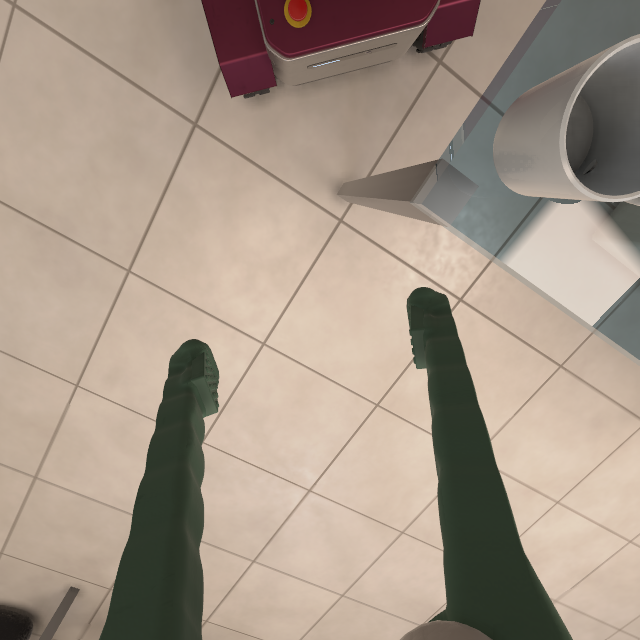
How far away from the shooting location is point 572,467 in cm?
133.4

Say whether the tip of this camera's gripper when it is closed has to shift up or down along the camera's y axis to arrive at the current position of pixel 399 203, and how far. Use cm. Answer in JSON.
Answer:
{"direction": "up", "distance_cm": 11.6}

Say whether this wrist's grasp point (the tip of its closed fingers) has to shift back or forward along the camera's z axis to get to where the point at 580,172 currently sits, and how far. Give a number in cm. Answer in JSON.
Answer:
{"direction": "forward", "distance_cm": 5.1}

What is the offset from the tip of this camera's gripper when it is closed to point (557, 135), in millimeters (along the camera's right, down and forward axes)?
(117, -95, -10)

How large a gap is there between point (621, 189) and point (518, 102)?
0.077 meters

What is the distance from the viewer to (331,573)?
149.5 centimetres

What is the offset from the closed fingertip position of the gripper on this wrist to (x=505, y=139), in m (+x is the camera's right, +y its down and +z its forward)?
(0.117, -0.116, 0.035)

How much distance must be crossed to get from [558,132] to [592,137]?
0.297 feet

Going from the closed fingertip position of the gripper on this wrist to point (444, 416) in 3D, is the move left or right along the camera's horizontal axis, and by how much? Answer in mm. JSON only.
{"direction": "right", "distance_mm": 36}

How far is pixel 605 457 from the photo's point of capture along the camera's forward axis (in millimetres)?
1322

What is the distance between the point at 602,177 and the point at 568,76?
2.71 inches

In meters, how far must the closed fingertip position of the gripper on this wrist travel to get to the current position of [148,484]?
0.101

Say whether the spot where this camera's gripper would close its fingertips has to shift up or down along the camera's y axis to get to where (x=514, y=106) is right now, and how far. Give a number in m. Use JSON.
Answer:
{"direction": "up", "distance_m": 0.136}

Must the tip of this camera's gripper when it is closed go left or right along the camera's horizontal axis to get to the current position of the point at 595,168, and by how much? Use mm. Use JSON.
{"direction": "right", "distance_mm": 176}

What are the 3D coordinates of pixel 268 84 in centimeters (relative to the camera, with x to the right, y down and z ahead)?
(-10.9, -49.8, 73.0)

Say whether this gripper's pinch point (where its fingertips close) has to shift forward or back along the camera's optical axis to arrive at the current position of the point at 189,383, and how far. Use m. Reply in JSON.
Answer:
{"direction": "back", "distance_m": 0.039}

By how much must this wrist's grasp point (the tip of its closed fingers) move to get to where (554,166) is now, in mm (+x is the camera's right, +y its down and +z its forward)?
(122, -84, -1)

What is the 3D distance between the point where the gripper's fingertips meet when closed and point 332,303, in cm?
89.9

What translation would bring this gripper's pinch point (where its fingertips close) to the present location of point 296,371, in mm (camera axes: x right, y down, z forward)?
(-73, 163, 974)

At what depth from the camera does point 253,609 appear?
156.1 cm
